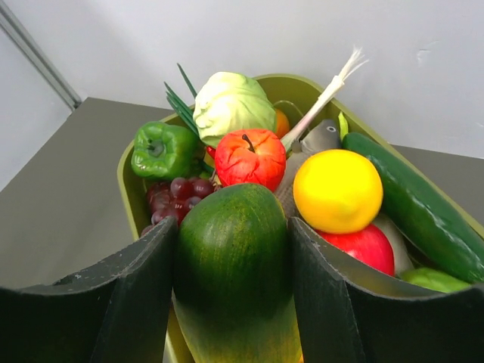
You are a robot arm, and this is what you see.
(1) Give me the side offset to the tub at <125, 181>, measured from the fingertips. (Unit: cm) No need to be exact.
Solution: left by 13 cm
(2) How far would my fingertips travel in a straight line to get to the fruit at <227, 272>, in cm? No need to be exact.
Solution: approximately 4 cm
